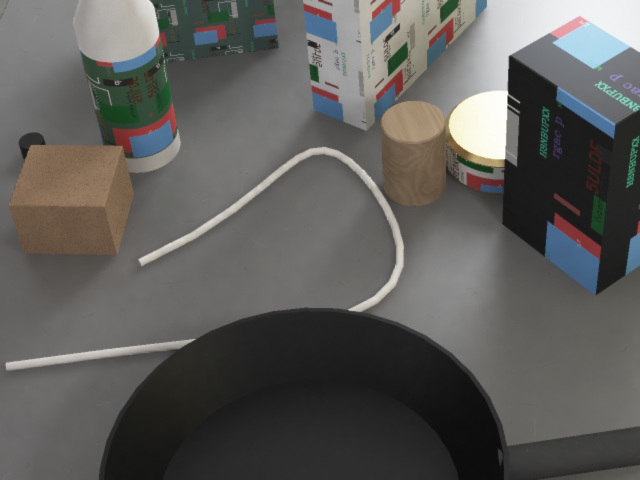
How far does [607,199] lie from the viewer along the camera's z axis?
84.3 centimetres

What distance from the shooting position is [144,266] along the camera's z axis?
0.96 m

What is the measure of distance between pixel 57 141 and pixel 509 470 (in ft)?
1.59

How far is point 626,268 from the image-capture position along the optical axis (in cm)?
91.4

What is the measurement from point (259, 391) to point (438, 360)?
12.2cm

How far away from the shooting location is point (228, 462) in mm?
829

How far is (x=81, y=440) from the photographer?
2.801 ft

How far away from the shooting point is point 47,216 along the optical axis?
94.5cm

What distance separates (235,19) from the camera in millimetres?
1100

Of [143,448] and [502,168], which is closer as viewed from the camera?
[143,448]

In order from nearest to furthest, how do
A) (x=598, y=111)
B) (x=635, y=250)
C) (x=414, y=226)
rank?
(x=598, y=111)
(x=635, y=250)
(x=414, y=226)

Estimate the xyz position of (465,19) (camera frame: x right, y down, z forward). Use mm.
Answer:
(123, -186, 1119)

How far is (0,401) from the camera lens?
88.1cm

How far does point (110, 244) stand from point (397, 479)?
0.940 feet

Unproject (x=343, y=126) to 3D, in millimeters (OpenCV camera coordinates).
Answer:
(19, -90, 1051)

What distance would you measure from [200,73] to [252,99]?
5.9 centimetres

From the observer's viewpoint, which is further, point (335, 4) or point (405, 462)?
point (335, 4)
